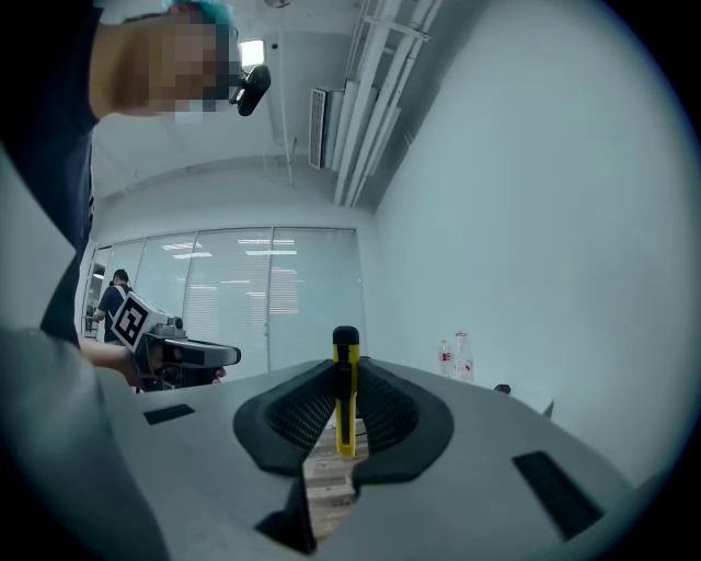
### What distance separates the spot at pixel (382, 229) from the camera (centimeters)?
207.1 cm

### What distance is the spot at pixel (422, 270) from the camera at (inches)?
50.2 in

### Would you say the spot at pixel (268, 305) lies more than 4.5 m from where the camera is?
No

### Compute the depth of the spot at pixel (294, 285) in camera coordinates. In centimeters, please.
191.0 cm

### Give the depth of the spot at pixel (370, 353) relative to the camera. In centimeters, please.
183.3 cm

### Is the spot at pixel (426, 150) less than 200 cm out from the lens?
Yes

